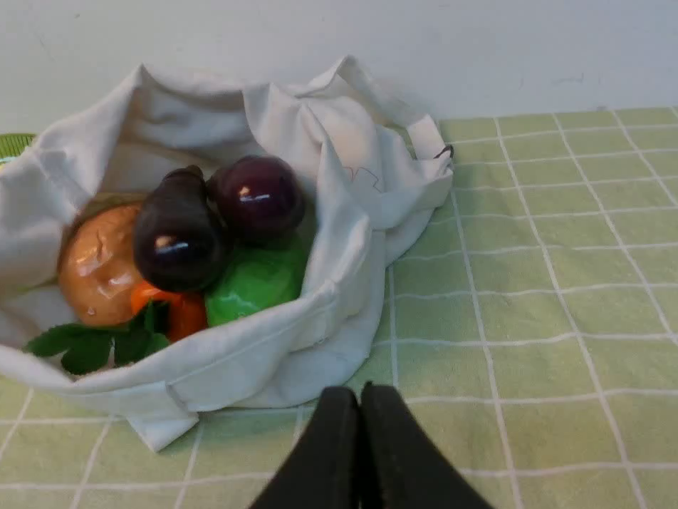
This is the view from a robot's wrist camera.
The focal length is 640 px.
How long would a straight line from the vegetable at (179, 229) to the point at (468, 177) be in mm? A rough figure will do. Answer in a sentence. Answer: That's roughly 277 mm.
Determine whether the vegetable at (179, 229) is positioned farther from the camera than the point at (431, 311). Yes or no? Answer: No
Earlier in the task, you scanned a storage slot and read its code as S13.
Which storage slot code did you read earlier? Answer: The storage slot code I read was S13.
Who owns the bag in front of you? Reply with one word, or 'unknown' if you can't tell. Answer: Unknown
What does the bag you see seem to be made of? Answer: It seems to be made of fabric.
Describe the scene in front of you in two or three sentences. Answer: An open, whitish cloth bag lies on a green surface marked with a grid of pale lines. Inside it are shiny, rounded items that look like fruit and vegetables, in dark purple, orange-brown, red-orange and green. My dark gripper is visible at the bottom, and a pale wall is behind.
